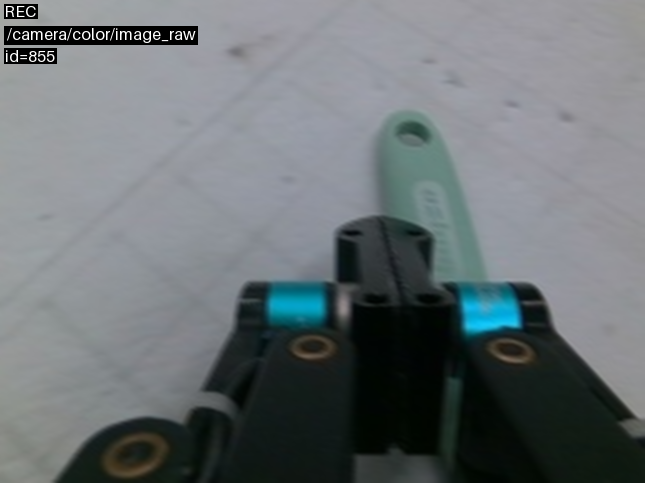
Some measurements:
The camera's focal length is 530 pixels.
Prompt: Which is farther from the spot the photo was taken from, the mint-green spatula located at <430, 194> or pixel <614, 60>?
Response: Pixel <614, 60>.

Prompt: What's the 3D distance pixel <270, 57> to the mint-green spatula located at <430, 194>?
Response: Around 0.065 m.

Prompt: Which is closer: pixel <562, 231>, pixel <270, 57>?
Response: Pixel <562, 231>.

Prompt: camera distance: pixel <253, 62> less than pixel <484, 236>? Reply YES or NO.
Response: NO.

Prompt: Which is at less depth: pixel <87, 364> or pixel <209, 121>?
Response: Pixel <87, 364>.

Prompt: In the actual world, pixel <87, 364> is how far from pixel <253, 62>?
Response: Around 0.088 m.

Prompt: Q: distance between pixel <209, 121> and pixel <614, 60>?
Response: Around 0.115 m.

